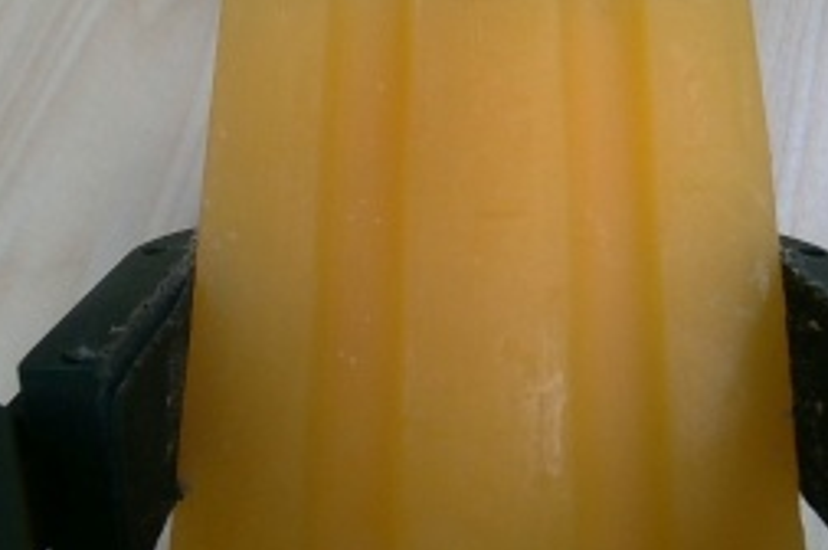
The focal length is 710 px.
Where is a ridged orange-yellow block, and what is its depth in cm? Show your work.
Position in the image: (489, 437)
Edge pixels: (198, 288), (777, 288)
Size in the image = 777 - 198 = 579 px
True size: about 6.5 cm
Distance from the camera = focal length * true size / size in the image = 710 * 6.5 / 579 = 8.0 cm
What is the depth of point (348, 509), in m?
0.07
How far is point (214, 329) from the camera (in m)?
0.08
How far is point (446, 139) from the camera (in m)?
0.08
